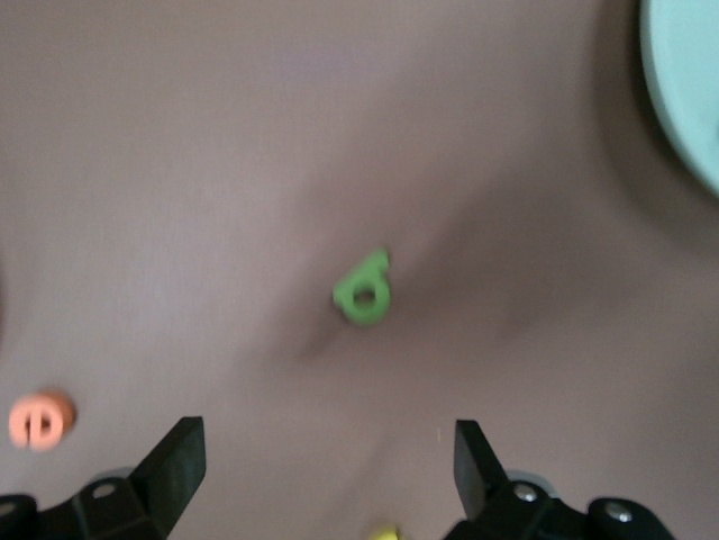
**Question:** how much do we shift the wrist sideways to center the fingers on the blue plate seen at (680, 28)
In m, please. Roughly is fine.
**Answer:** Seen from the wrist camera, the blue plate seen at (680, 28) is offset from the fingertips by 0.16 m to the right.

**Question:** How far to go forward till I'm level with the blue plate seen at (680, 28) in m? Roughly is fine.
**Answer:** The forward offset of the blue plate seen at (680, 28) from the gripper's fingertips along the gripper's axis is 0.05 m.

